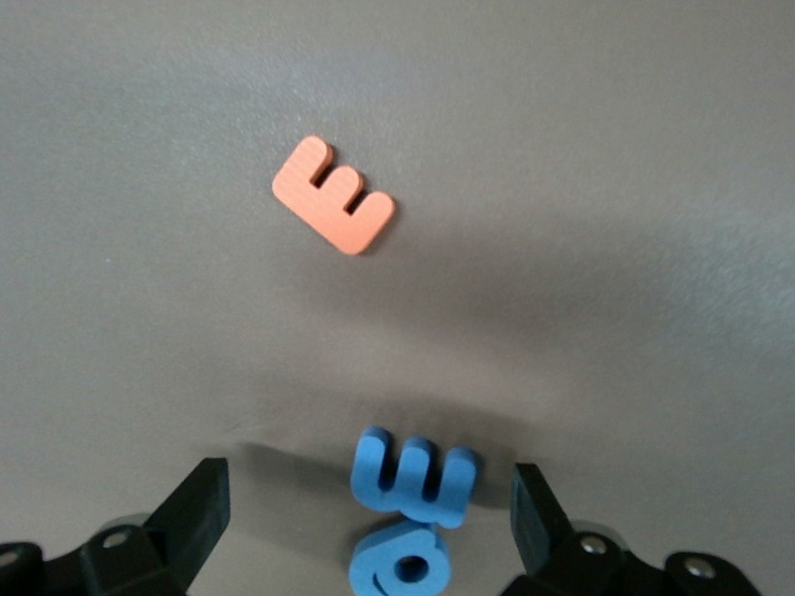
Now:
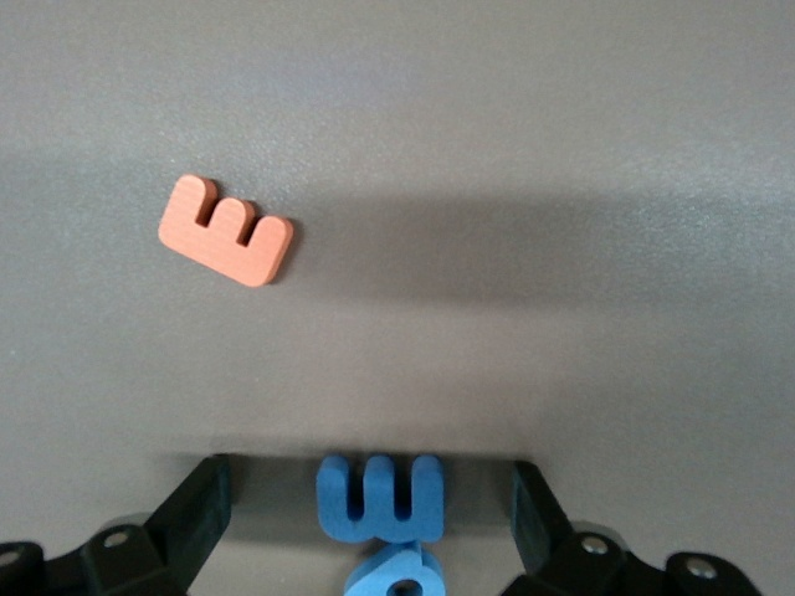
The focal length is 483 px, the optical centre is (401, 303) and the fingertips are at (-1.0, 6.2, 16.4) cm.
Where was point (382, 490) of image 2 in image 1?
[415, 470]
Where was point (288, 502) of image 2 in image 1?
[325, 459]
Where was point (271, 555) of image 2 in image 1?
[295, 502]
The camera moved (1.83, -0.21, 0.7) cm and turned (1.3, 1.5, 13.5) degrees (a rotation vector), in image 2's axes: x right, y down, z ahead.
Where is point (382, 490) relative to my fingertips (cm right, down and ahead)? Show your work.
Same point in image 1: (415, 470)
Lens distortion: small
Corrected for the turn = (415, 470) rotated by (-1.3, -1.5, -13.5) degrees = (443, 476)
Shift in x = 443 - 382 = 61 px
Pixels from centre = 443 - 401 = 42 px
Depth = (focal length · move right - pixels from centre · move ahead) / shift = (483 · 1.83 - 42 · 0.7) / 61 = (883.89 - 29.4) / 61 = 854.49 / 61 = 14.0 cm
Right of the camera = (x - centre x) · depth / focal length = (382 - 401) · 14.0 / 483 = -0.6 cm
Down from the camera = (y - centre y) · depth / focal length = (490 - 303) · 14.0 / 483 = 5.4 cm
Offset = (right, down, depth) - fingertips = (-0.6, 5.4, 14.0) - (-1.0, 6.2, 16.4) = (0.4, -0.8, -2.4) cm
Would closing now pinch that exact spot? yes
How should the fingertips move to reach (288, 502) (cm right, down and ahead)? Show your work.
Same point in image 1: (325, 459)
Lens distortion: small
Corrected for the turn = (325, 459) rotated by (-1.3, -1.5, -13.5) degrees = (352, 487)
Shift in x = 352 - 288 = 64 px
Pixels from centre = 352 - 401 = -49 px
Depth = (focal length · move right - pixels from centre · move ahead) / shift = (483 · 1.83 - (-49) · 0.7) / 64 = (883.89 - (-34.3)) / 64 = 918.19 / 64 = 14.3 cm
Right of the camera = (x - centre x) · depth / focal length = (288 - 401) · 14.3 / 483 = -3.3 cm
Down from the camera = (y - centre y) · depth / focal length = (502 - 303) · 14.3 / 483 = 5.9 cm
Offset = (right, down, depth) - fingertips = (-3.3, 5.9, 14.3) - (-1.0, 6.2, 16.4) = (-2.3, -0.3, -2.1) cm
Would closing now pinch that exact spot? maybe
